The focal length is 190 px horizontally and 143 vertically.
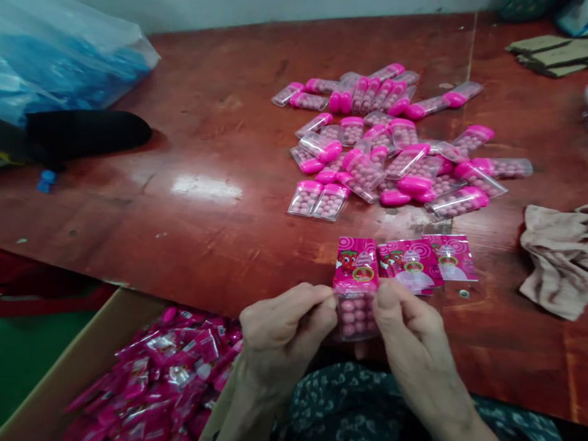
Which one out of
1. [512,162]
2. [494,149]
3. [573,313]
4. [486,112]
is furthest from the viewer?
[486,112]

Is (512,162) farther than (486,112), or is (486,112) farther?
(486,112)

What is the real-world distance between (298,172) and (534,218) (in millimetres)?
324

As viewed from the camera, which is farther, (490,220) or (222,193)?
(222,193)

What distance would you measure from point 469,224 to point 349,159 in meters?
0.190

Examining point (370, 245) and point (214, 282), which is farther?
point (214, 282)

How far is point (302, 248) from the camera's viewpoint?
25.9 cm

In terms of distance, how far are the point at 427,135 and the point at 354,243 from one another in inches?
11.34

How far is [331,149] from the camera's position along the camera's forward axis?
27.9 cm

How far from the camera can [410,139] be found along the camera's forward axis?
0.244 meters

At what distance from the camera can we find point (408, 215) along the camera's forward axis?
9.20 inches

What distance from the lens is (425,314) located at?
0.126 meters

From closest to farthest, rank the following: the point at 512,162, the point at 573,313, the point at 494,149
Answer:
the point at 573,313
the point at 512,162
the point at 494,149

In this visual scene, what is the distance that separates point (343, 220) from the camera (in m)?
0.258

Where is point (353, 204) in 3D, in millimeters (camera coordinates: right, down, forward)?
(85, -31, 262)

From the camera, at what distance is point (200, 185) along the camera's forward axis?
36.3 centimetres

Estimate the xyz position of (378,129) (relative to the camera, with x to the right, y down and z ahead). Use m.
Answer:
(0.130, -0.187, 0.276)

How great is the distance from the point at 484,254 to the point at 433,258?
2.59 inches

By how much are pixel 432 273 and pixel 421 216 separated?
0.314 ft

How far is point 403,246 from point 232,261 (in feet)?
0.735

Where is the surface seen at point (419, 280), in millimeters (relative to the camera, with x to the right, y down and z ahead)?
(138, 88, 189)

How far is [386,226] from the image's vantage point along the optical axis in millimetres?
235

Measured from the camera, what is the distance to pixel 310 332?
0.140 metres
